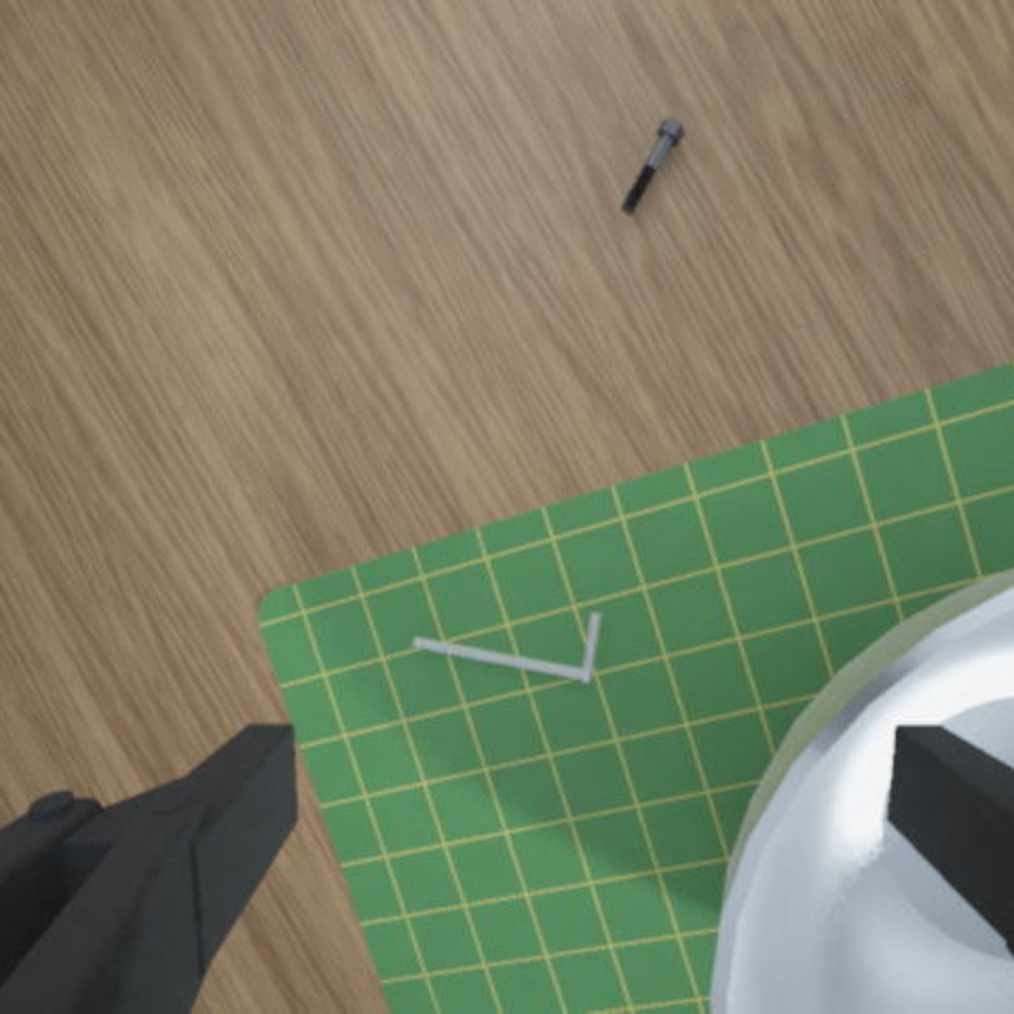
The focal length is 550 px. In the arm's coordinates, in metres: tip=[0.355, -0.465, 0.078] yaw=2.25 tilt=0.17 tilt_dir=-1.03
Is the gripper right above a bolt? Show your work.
Bolt: pixel (666, 140)
Where the gripper would land: (604, 643)
Error right in the image ≈ 0.013 m
Error up in the image ≈ 0.140 m
Image right, in the arm's axes = (cos(yaw), sin(yaw)) = (cos(2.25), sin(2.25)) = (-0.628, 0.778)
Image up, in the arm's axes = (-sin(yaw), cos(yaw)) = (-0.778, -0.628)
Move = error right × image right + error up × image up = 0.013 × (-0.628, 0.778) + 0.140 × (-0.778, -0.628) = (-0.117, -0.078) m
Target = tip + move = (0.355, -0.465) + (-0.117, -0.078) = (0.238, -0.543) m
Distance to move = √((-0.117)² + (-0.078)²) = 0.141 m
Lined up (within 0.02 m)? 0.141 ≥ 0.02, so no
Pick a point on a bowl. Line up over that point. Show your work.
Bowl: pixel (1006, 687)
Where the gripper would land: (604, 643)
Error right in the image ≈ 0.105 m
Error up in the image ≈ -0.004 m
Image right, in the arm's axes = (cos(yaw), sin(yaw)) = (cos(2.25), sin(2.25)) = (-0.628, 0.778)
Image up, in the arm's axes = (-sin(yaw), cos(yaw)) = (-0.778, -0.628)
Move = error right × image right + error up × image up = 0.105 × (-0.628, 0.778) + (-0.004) × (-0.778, -0.628) = (-0.063, 0.084) m
Target = tip + move = (0.355, -0.465) + (-0.063, 0.084) = (0.292, -0.381) m
Distance to move = √((-0.063)² + 0.084²) = 0.105 m
Already lined up (within 0.02 m)? 0.105 ≥ 0.02, so no
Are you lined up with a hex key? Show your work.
Hex key: pixel (524, 662)
Where the gripper would land: (604, 643)
Error right in the image ≈ -0.024 m
Error up in the image ≈ -0.006 m
Image right, in the arm's axes = (cos(yaw), sin(yaw)) = (cos(2.25), sin(2.25)) = (-0.628, 0.778)
Image up, in the arm's axes = (-sin(yaw), cos(yaw)) = (-0.778, -0.628)
Move = error right × image right + error up × image up = -0.024 × (-0.628, 0.778) + (-0.006) × (-0.778, -0.628) = (0.020, -0.015) m
Target = tip + move = (0.355, -0.465) + (0.020, -0.015) = (0.375, -0.480) m
Distance to move = √(0.020² + (-0.015)²) = 0.025 m
Lined up (within 0.02 m)? 0.025 ≥ 0.02, so no
